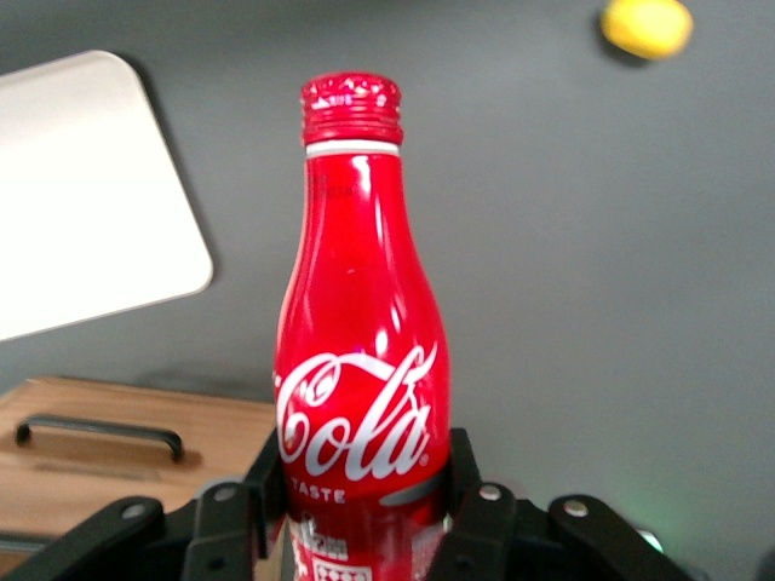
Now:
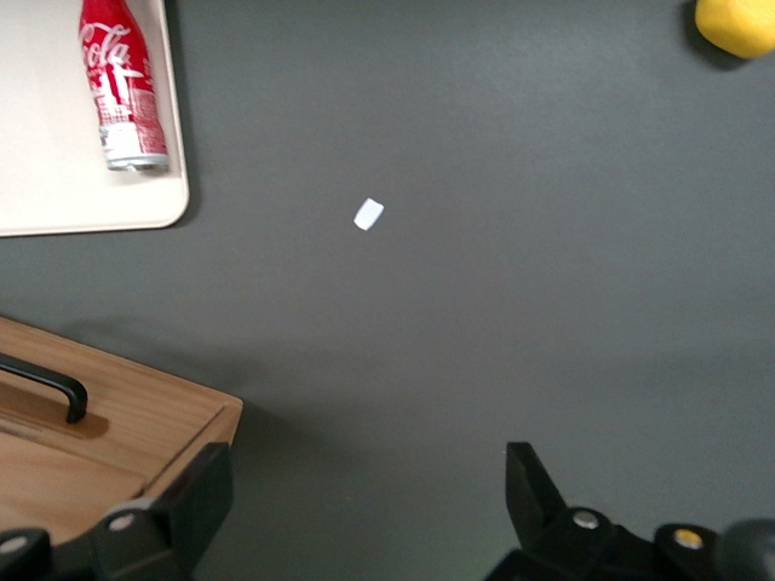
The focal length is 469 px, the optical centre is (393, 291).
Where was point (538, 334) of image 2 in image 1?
[516, 313]
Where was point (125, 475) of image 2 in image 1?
hidden
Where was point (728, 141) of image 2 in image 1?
[650, 126]
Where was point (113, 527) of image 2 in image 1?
on the gripper
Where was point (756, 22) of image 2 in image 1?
[652, 36]
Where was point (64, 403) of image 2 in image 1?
[167, 448]
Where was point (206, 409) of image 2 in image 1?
[265, 424]
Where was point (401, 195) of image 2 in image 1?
hidden
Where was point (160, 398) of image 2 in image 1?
[229, 423]
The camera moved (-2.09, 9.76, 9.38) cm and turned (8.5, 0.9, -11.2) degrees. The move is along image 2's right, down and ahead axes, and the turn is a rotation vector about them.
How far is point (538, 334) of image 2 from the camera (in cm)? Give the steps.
Match in image 1: (516, 313)
Lens distortion: small
With the camera's turn undone = (516, 313) rotated by (-8.5, -0.9, 11.2) degrees = (497, 406)
Parallax in y = 406 - 334 = 72 px
Pixels from centre = 406 - 291 = 115 px
Depth = (focal length * move down - pixels from centre * move ahead) / parallax = (469 * 9.76 - 115 * 9.38) / 72 = (4577.44 - 1078.7) / 72 = 3498.74 / 72 = 48.6 cm
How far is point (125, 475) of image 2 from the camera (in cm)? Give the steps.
Match in image 1: hidden, so can't triangulate
Estimated depth: about 33.3 cm
